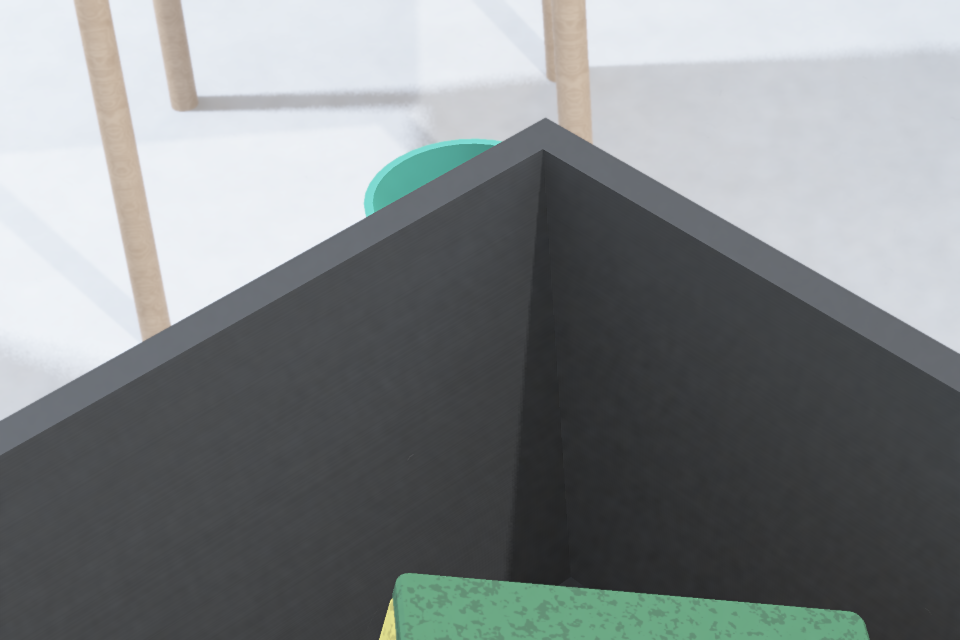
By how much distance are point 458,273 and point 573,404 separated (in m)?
0.073

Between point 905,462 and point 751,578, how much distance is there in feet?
0.313

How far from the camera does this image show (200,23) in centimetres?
257.5

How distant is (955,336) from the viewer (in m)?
2.085

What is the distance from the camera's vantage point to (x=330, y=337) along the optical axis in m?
0.653

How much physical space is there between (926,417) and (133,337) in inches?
63.75

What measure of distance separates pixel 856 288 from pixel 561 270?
148.0 centimetres

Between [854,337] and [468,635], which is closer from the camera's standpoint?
[468,635]

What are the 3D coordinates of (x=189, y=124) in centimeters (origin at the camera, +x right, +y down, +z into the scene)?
(-29.0, -19.5, 242.5)

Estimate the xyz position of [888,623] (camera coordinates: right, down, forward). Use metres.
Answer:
(0.110, 0.082, 0.654)

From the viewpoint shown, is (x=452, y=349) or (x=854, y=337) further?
(x=452, y=349)

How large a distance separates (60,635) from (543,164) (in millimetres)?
185

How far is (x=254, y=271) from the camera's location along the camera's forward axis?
2227mm

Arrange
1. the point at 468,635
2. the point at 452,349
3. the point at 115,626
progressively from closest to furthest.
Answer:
the point at 468,635
the point at 115,626
the point at 452,349

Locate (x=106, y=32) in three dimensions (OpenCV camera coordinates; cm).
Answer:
(-29.9, -23.0, 194.6)

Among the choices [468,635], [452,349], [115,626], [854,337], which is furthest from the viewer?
[452,349]

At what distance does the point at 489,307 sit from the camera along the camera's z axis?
2.271ft

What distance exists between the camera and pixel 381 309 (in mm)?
661

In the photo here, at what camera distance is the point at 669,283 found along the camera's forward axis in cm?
65.9

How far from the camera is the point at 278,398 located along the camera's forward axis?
2.131 feet

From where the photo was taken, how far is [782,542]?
2.216ft
